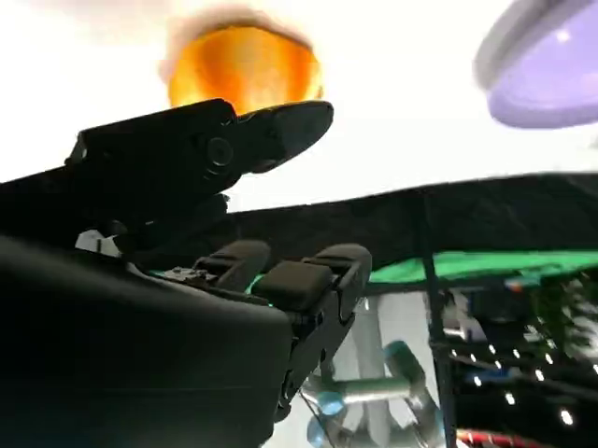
Say the depth of pixel [479, 396].
Around 446.6 cm.
Pixel [533, 99] is how far from the camera?
The depth is 30.6 cm.
Are the camera and the plate at [551, 75] separated by more than 40 cm? Answer yes or no.
no
